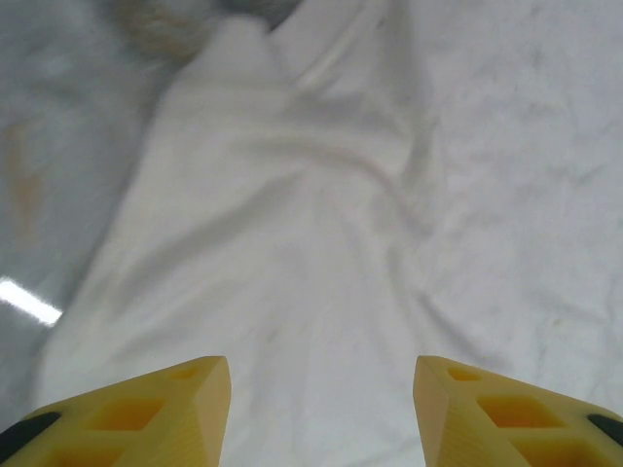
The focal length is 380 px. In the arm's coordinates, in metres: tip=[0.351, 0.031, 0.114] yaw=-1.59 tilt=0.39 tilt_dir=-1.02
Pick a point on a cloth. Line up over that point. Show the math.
Cloth: pixel (279, 242)
Where the gripper would land: (253, 259)
Offset right in the image ~ 0.014 m
Offset up in the image ~ 0.007 m
Image right, in the arm's axes = (cos(yaw), sin(yaw)) = (cos(-1.59), sin(-1.59)) = (-0.019, -1.000)
Image up, in the arm's axes = (-sin(yaw), cos(yaw)) = (1.000, -0.019)
Move = offset right * image right + offset up * image up = 0.014 * (-0.019, -1.000) + 0.007 * (1.000, -0.019) = (0.007, -0.014) m
Goal = tip + move = (0.351, 0.031) + (0.007, -0.014) = (0.358, 0.017) m
Length of the move = sqrt(0.007**2 + (-0.014)**2) = 0.016 m
Lined up before the move (within 0.02 m)? 0.016 < 0.02, so yes
